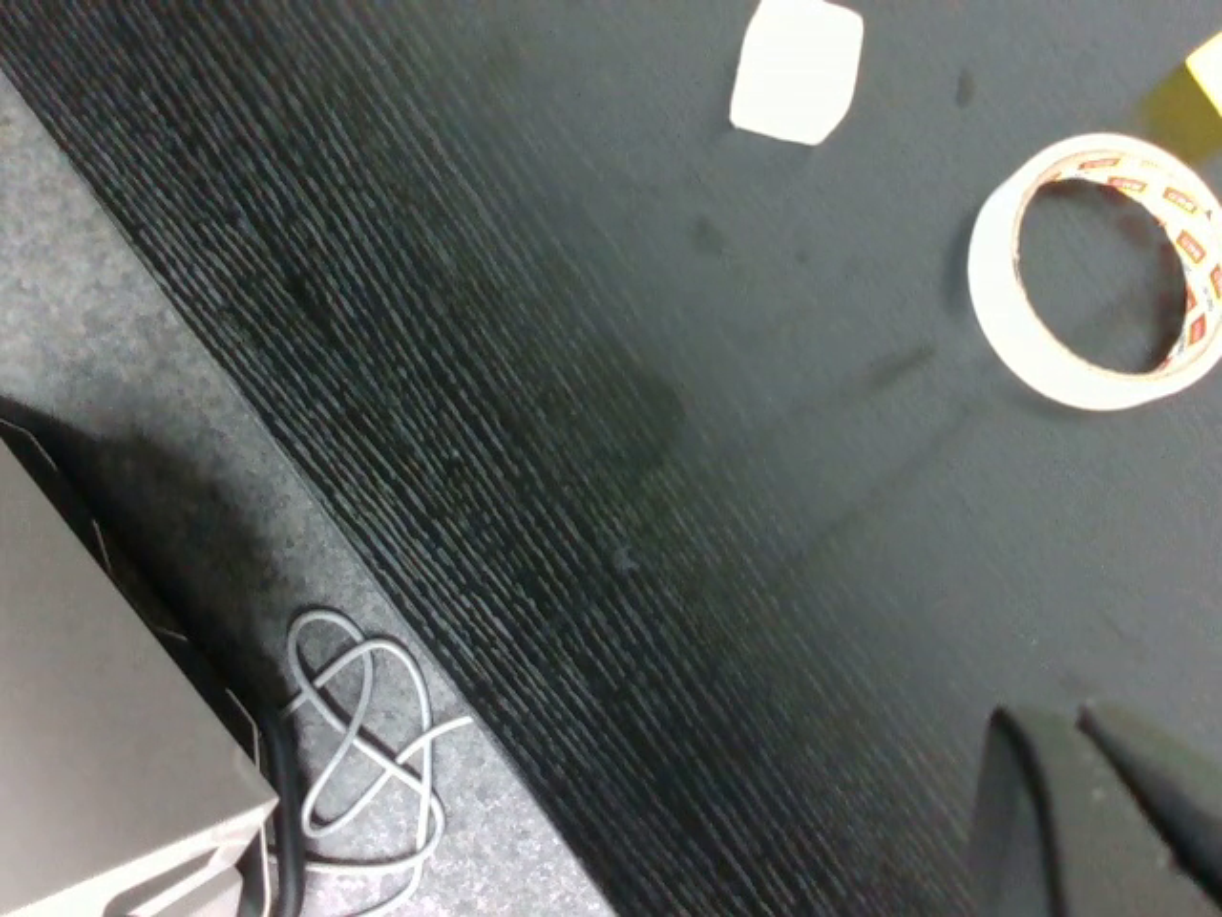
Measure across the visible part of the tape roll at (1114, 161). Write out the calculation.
Actual size ≈ 9.5 cm
Opposite edges: (1095, 134), (1095, 409)
Size in the image = 409 - 134 = 275 px
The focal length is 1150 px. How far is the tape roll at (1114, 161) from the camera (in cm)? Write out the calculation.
Distance from the camera = focal length × actual size / size in the image = 1150 × 9.5 / 275 = 39.7 cm
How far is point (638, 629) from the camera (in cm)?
36.0
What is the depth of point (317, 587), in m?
1.127
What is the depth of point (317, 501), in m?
0.348
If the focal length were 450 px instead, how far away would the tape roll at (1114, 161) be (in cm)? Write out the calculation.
Distance from the camera = focal length × actual size / size in the image = 450 × 9.5 / 275 = 15.5 cm
